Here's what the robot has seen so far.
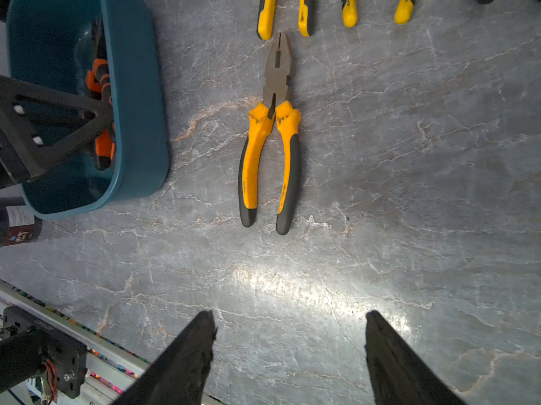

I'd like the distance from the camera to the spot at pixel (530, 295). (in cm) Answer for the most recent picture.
14.5
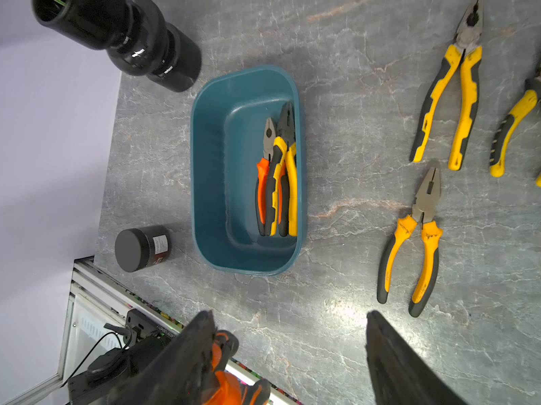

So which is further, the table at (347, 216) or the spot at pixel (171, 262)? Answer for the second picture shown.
spot at pixel (171, 262)
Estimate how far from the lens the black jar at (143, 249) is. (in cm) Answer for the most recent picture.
39.5
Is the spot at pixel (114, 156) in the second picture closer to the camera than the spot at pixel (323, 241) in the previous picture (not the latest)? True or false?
False
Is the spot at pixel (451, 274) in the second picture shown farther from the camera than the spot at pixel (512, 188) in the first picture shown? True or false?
True
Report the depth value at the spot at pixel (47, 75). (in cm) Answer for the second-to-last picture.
28.7
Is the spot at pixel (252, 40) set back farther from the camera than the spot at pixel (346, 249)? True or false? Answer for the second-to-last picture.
True
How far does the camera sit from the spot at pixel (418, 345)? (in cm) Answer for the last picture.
26.9
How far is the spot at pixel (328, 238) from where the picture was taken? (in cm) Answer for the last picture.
31.4
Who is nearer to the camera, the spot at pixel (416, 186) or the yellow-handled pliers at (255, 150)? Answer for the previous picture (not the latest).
spot at pixel (416, 186)
